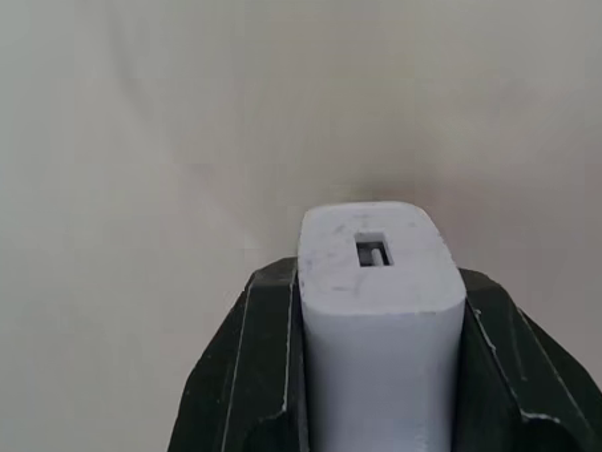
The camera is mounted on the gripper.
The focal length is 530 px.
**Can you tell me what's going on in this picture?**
A white, rounded-edged object sits between the dark jaws of a gripper. Its end has a small rectangular opening with something pale inside. Behind it is a plain, pale surface with nothing else on it.

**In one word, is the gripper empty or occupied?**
Occupied

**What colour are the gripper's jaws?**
Black or very dark

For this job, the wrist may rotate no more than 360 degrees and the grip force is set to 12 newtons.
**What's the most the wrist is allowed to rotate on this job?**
The wrist may rotate no more than 360 degrees.

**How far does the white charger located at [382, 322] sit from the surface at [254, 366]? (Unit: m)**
~0.017 m.

